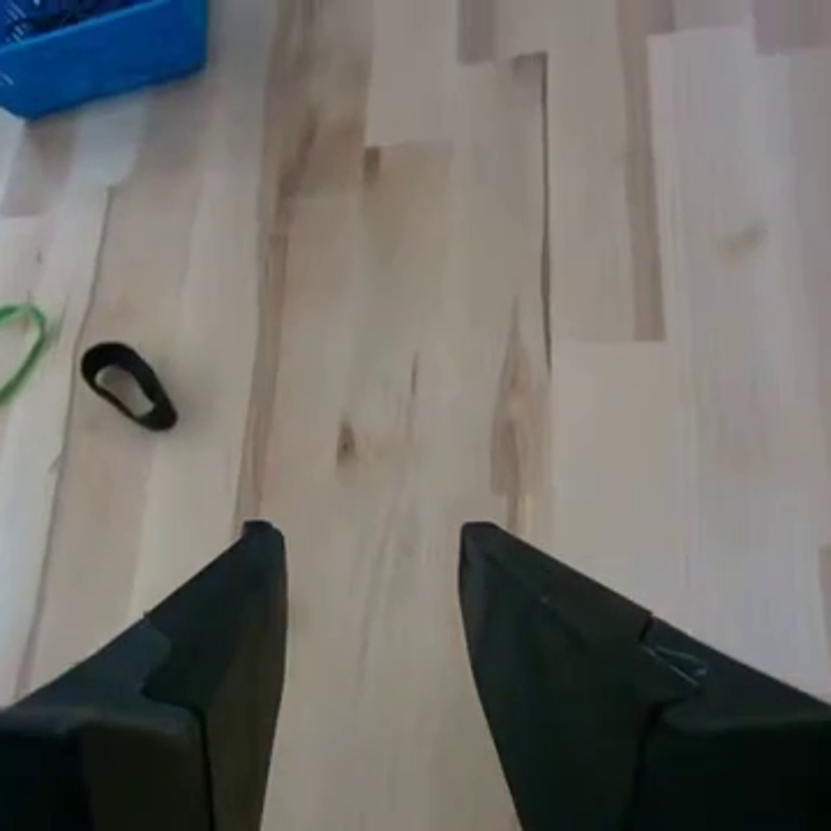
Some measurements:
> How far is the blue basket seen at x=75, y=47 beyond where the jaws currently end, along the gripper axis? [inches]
Approx. 13.5 inches
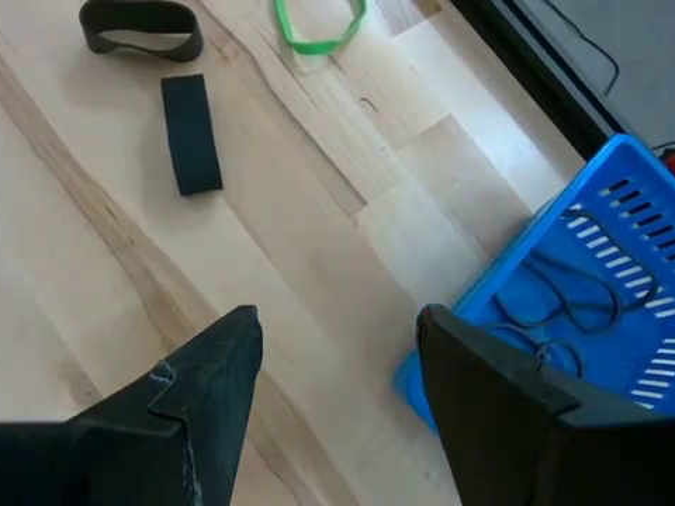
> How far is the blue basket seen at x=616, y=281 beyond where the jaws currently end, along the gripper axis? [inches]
Approx. 4.6 inches
